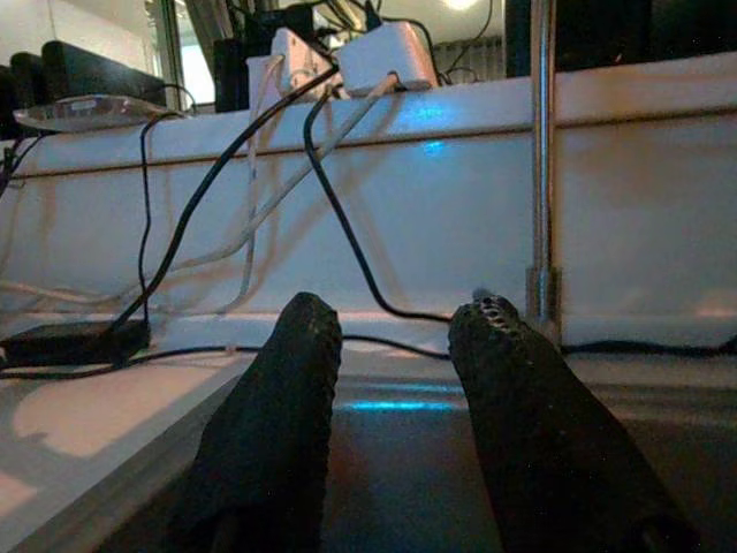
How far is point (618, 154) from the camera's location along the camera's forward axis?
1.204ft

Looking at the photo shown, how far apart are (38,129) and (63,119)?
7.7cm

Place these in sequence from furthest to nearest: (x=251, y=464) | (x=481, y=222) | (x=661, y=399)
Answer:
(x=481, y=222) > (x=661, y=399) > (x=251, y=464)

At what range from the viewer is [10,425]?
1.194 ft

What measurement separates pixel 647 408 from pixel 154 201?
47.9 centimetres

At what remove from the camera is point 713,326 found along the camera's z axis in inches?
14.90

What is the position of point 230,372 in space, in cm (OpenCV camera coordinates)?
(-12.8, 9.4, 43.4)

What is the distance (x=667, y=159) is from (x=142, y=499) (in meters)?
0.440

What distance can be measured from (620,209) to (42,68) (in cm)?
62.8

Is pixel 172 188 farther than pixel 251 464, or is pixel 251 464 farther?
pixel 172 188

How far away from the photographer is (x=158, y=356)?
47.3cm

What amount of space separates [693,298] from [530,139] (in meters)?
0.193

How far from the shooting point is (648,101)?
340mm

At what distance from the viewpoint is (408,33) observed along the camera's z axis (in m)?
0.366

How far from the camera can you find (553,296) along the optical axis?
1.176 ft

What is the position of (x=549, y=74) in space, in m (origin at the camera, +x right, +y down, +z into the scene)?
(0.130, -0.141, 0.324)

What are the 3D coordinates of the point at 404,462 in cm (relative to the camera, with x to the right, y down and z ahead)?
(3.0, 14.9, 36.0)

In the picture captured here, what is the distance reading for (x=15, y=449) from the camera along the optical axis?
0.326 metres

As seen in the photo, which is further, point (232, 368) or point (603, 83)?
point (232, 368)

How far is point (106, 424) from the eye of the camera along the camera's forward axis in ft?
1.158

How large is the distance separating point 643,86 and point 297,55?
29.4cm

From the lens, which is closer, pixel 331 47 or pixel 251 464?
pixel 251 464

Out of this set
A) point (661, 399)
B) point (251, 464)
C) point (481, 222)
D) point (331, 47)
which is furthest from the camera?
point (331, 47)
